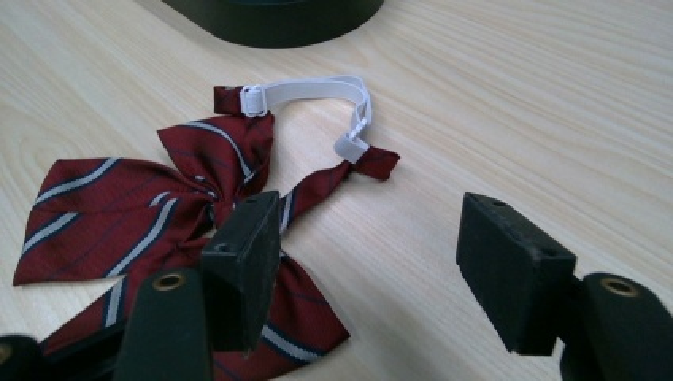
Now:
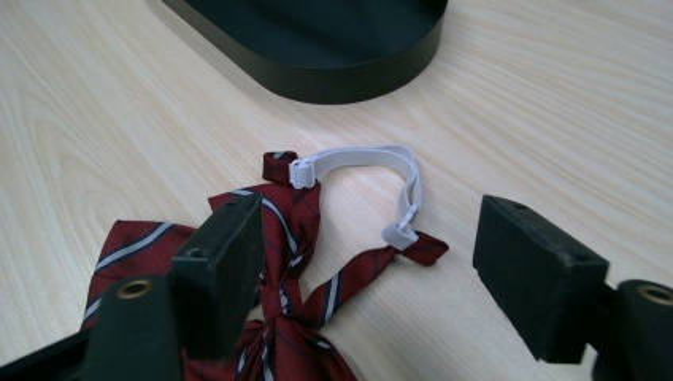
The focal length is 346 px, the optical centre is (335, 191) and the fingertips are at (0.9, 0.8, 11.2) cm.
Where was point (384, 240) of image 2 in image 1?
[337, 154]
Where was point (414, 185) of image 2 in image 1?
[365, 107]
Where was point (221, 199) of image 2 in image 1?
[170, 129]
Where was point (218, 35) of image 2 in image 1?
out of view
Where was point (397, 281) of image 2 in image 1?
[352, 196]
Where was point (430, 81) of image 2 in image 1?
[380, 25]
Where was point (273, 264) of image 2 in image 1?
[226, 182]
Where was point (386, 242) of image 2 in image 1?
[338, 156]
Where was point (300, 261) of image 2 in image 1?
[253, 177]
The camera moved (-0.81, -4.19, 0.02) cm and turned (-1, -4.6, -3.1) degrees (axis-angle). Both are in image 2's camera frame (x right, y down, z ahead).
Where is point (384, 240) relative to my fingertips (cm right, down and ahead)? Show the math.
Match in image 1: (337, 154)
Lens distortion: small
Corrected for the turn = (337, 154) rotated by (1, 4.6, 3.1) degrees = (367, 149)
Parallax in y = 149 - 240 = -91 px
Pixels from centre = 149 - 191 = -42 px
Depth = (focal length · move down - pixels from centre · move ahead) / parallax = (346 · (-4.19) - (-42) · 0.02) / (-91) = (-1449.74 - (-0.84)) / (-91) = -1448.9 / (-91) = 15.9 cm
Right of the camera = (x - centre x) · depth / focal length = (384 - 335) · 15.9 / 346 = 2.3 cm
Down from the camera = (y - centre y) · depth / focal length = (240 - 191) · 15.9 / 346 = 2.3 cm
From the fingertips = (right, down, depth) - fingertips = (2.3, 2.3, 15.9) - (0.9, 0.8, 11.2) = (1.4, 1.5, 4.7) cm
Between the fingers? no
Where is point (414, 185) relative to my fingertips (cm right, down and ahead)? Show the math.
Match in image 1: (365, 107)
Lens distortion: small
Corrected for the turn = (365, 107) rotated by (1, 4.6, 3.1) degrees = (398, 102)
Parallax in y = 102 - 185 = -83 px
Pixels from centre = 102 - 191 = -89 px
Depth = (focal length · move down - pixels from centre · move ahead) / parallax = (346 · (-4.19) - (-89) · 0.02) / (-83) = (-1449.74 - (-1.78)) / (-83) = -1447.96 / (-83) = 17.4 cm
Right of the camera = (x - centre x) · depth / focal length = (414 - 335) · 17.4 / 346 = 4.0 cm
Down from the camera = (y - centre y) · depth / focal length = (185 - 191) · 17.4 / 346 = -0.3 cm
From the fingertips = (right, down, depth) - fingertips = (4.0, -0.3, 17.4) - (0.9, 0.8, 11.2) = (3.1, -1.1, 6.2) cm
Between the fingers? no
